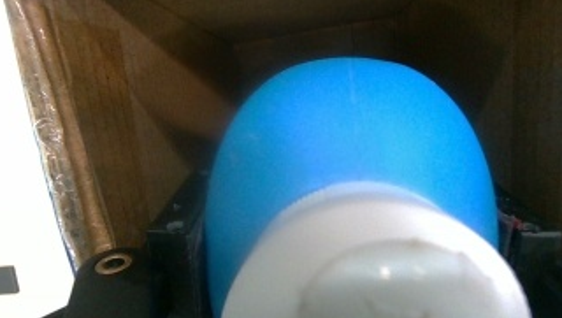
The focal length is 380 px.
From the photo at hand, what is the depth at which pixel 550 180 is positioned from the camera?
81 millimetres

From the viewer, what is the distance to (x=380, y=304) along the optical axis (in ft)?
0.160

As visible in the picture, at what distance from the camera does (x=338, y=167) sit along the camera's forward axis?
67 millimetres

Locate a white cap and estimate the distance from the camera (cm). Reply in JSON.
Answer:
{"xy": [373, 306], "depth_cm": 4.9}

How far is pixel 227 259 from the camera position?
2.92 inches

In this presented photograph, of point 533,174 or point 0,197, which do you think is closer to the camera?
point 533,174

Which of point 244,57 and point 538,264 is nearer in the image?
point 538,264

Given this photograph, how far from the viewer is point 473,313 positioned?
48 mm

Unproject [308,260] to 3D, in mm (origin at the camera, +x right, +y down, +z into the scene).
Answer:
(4, 14, 51)

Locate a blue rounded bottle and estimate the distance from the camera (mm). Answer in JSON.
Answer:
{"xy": [355, 143], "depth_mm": 69}

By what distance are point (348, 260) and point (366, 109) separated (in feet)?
0.107

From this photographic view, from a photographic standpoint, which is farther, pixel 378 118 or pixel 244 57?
pixel 244 57

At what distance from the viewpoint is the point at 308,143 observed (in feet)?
0.231

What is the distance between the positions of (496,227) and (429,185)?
0.022 m

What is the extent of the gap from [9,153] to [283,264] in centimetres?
28.7

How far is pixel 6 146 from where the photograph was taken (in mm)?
269

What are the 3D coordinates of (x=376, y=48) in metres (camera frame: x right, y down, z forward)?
(0.061, -0.070, 0.239)

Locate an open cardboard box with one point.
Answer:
(109, 130)

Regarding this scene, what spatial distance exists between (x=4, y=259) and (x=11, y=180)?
6.1 cm

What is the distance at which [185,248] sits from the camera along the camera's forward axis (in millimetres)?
72
